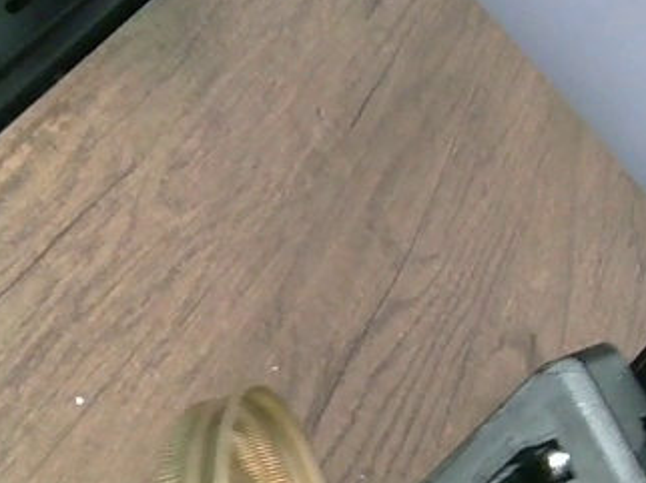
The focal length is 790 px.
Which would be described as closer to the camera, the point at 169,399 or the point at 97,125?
the point at 169,399

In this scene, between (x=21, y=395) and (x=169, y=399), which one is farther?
(x=169, y=399)

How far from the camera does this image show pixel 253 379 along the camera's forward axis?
13.27 inches

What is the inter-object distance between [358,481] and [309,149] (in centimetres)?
17.0

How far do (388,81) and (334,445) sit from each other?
0.23 m

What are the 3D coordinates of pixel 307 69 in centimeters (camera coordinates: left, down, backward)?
(0.9, -9.4, -43.7)

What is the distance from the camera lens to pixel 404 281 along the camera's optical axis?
42.1 cm

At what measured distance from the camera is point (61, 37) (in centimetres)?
34.1

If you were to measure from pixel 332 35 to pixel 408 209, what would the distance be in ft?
0.36

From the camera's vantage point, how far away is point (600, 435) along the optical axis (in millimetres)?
169

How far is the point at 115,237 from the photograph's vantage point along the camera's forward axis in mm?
322

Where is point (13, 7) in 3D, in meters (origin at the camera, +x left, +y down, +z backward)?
(0.132, -0.101, -0.328)

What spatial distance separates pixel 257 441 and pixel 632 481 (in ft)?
0.27

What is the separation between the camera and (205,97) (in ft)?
1.26

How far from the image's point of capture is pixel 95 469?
0.28 m

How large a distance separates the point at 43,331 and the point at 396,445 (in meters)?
0.18

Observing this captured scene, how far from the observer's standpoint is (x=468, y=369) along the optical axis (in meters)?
0.42

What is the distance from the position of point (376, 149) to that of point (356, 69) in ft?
0.17

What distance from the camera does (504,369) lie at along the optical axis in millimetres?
444

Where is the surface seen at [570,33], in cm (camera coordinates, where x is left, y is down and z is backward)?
(-18.5, -15.7, -62.9)

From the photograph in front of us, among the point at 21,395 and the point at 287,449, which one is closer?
the point at 287,449

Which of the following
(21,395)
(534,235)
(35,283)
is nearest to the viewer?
(21,395)

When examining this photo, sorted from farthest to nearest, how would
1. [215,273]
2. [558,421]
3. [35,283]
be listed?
[215,273] > [35,283] > [558,421]
